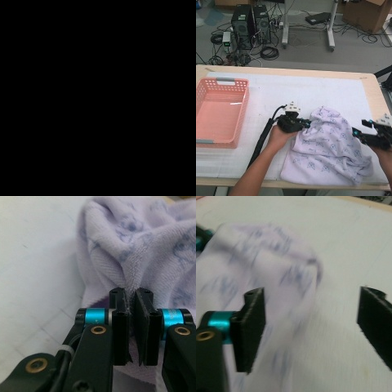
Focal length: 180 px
**Question:** I want to know how far the spot at (116, 379) is from the towel at (191, 257).
a. 18.9 cm
b. 8.7 cm
c. 27.9 cm
d. 12.8 cm
**Answer:** b

**Question:** I want to know how far the spot at (105, 380) is from the spot at (110, 260).
a. 3.9 cm
b. 8.1 cm
**Answer:** b

**Question:** I want to know how far the spot at (6, 255) is from the spot at (118, 342).
a. 6.9 cm
b. 13.0 cm
**Answer:** b

**Question:** I want to know how far the spot at (124, 291) is from the spot at (122, 232).
a. 2.5 cm
b. 10.0 cm
c. 19.9 cm
d. 5.0 cm
**Answer:** d

**Question:** Camera-to-towel at (191, 257) range?
a. 5.2 cm
b. 10.9 cm
**Answer:** b

